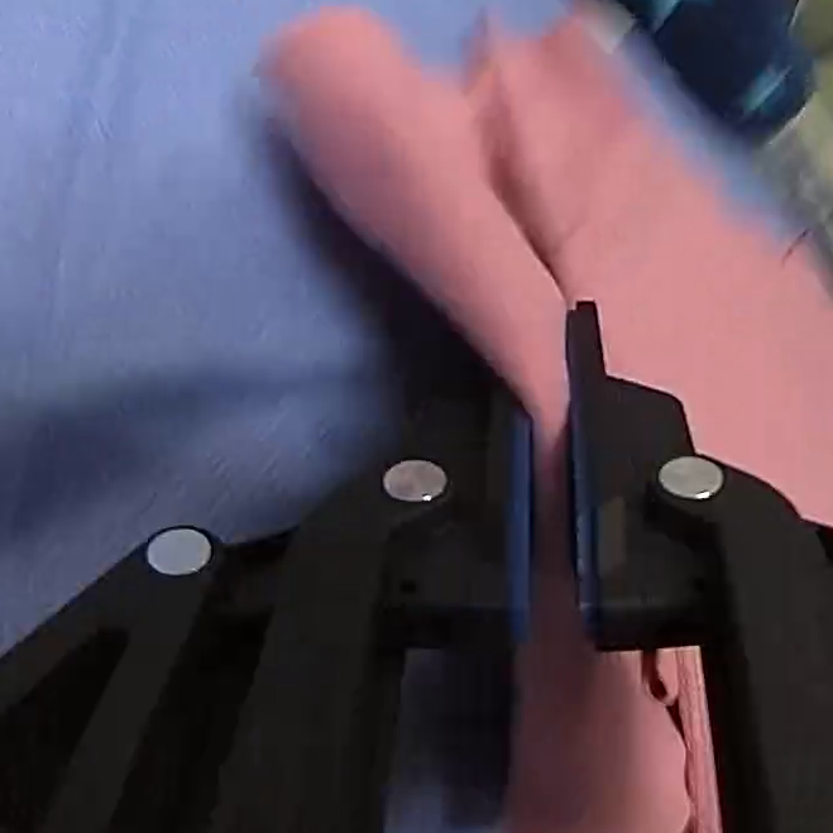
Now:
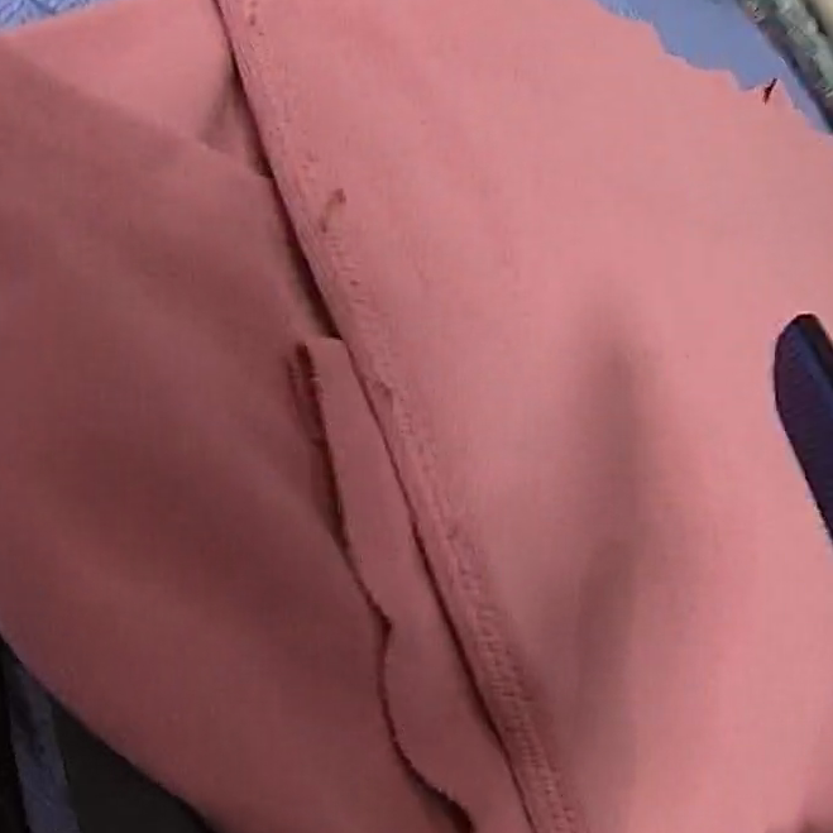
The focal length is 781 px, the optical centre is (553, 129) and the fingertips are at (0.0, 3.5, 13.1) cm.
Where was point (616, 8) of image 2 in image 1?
[689, 160]
